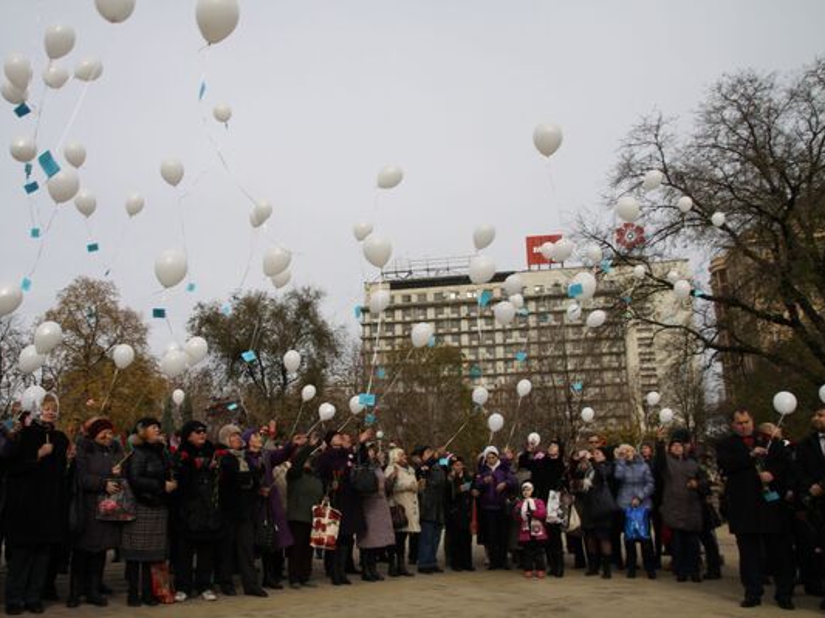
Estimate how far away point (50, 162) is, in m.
7.828
